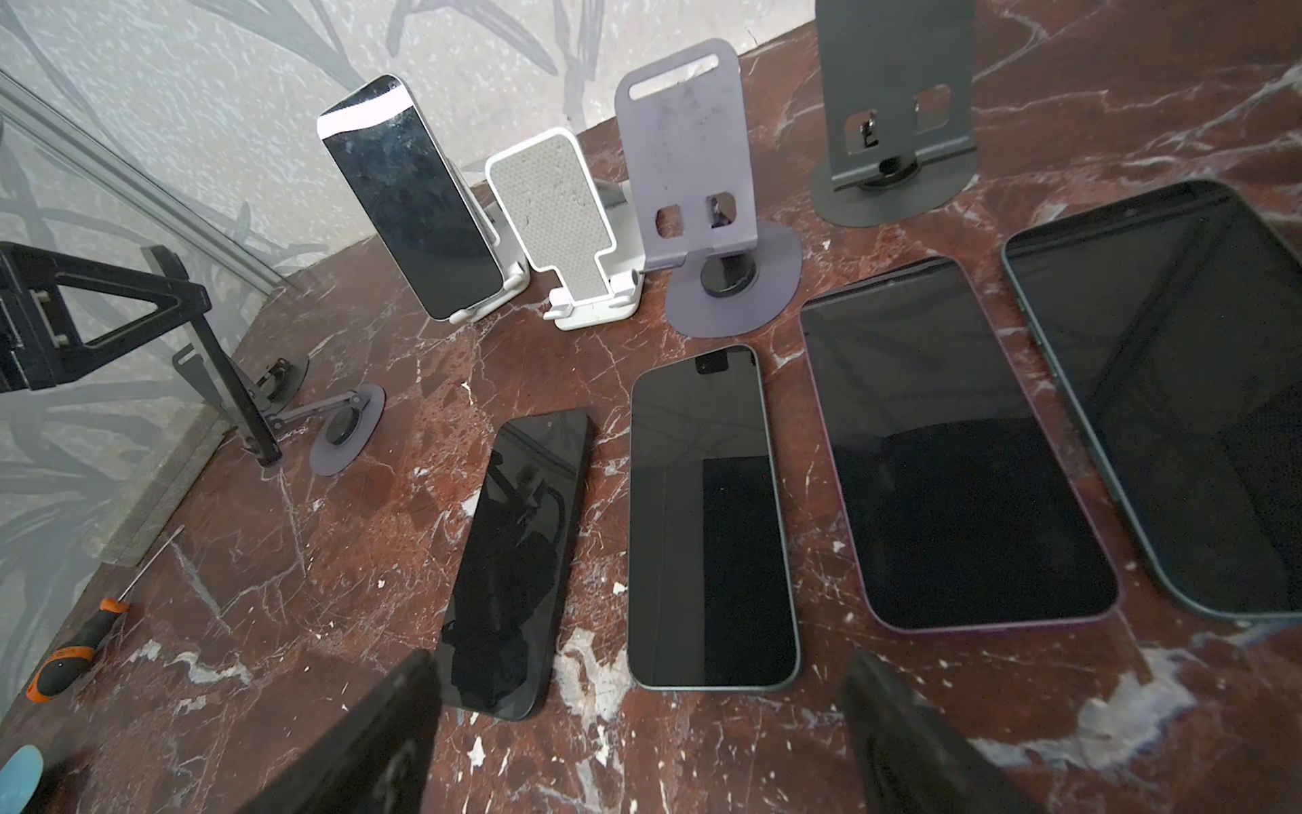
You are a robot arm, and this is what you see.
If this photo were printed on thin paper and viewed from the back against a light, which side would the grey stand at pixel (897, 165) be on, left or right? Left
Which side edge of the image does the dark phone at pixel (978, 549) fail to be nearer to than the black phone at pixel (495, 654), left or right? Left
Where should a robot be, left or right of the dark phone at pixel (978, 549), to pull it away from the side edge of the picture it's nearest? Left
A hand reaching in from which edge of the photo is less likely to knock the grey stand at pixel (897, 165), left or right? Left
